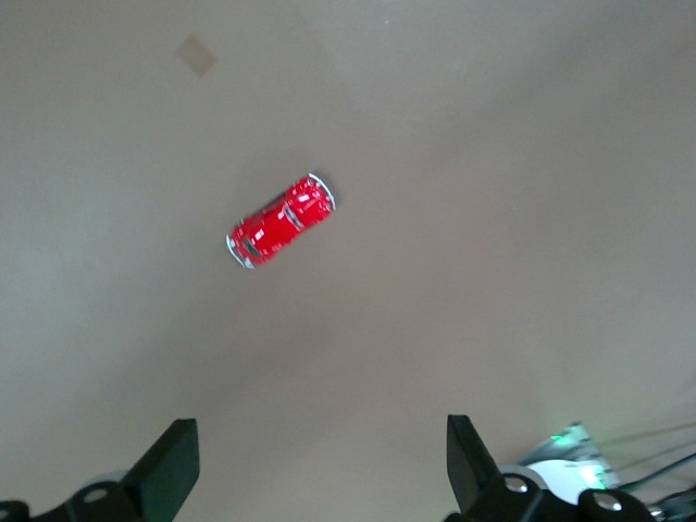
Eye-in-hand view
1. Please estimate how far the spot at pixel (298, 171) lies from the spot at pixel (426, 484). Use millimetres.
Straight line: 466 mm.
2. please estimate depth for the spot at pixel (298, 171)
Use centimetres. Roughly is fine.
Estimated at 43 cm.
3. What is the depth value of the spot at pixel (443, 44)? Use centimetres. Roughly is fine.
About 40 cm from the camera.
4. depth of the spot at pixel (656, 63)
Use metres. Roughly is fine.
It's 0.44 m away.
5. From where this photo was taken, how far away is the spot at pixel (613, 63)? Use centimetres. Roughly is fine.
I'd say 43 cm.
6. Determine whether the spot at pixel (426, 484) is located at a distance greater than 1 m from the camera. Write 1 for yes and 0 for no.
0
